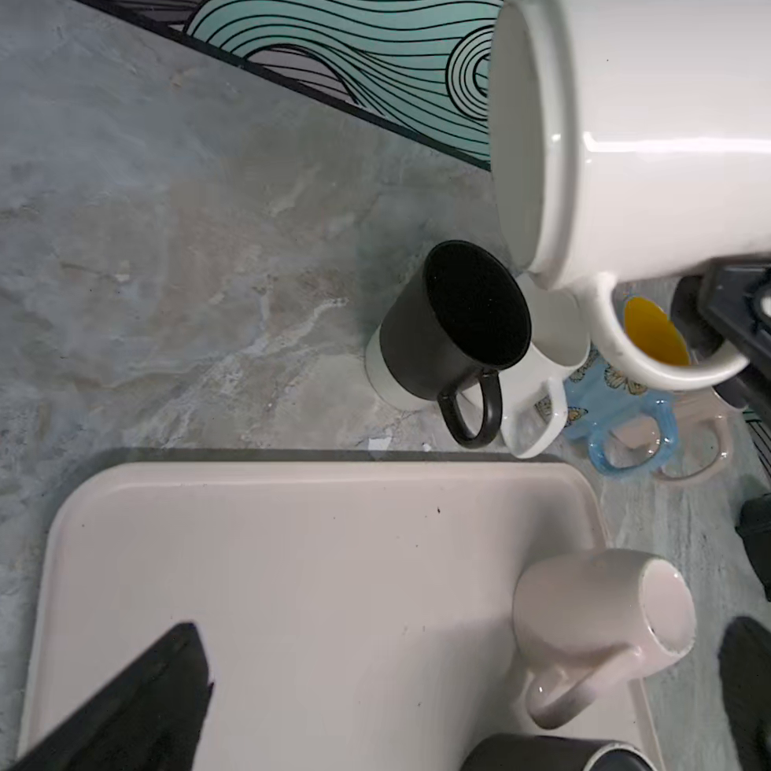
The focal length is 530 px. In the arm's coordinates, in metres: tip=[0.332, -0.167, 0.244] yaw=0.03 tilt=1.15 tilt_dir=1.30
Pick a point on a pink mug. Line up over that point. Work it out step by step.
Pink mug: pixel (604, 615)
Where the gripper would land: (187, 696)
Offset right in the image ≈ 0.211 m
Offset up in the image ≈ 0.039 m
Image right, in the arm's axes = (cos(yaw), sin(yaw)) = (cos(0.03), sin(0.03)) = (1.000, 0.030)
Image up, in the arm's axes = (-sin(yaw), cos(yaw)) = (-0.030, 1.000)
Move = offset right * image right + offset up * image up = 0.211 * (1.000, 0.030) + 0.039 * (-0.030, 1.000) = (0.210, 0.045) m
Target = tip + move = (0.332, -0.167) + (0.210, 0.045) = (0.542, -0.122) m
Distance to move = sqrt(0.210^2 + 0.045^2) = 0.215 m
Lined up to begin with (within 0.02 m)? 0.215 >= 0.02, so no
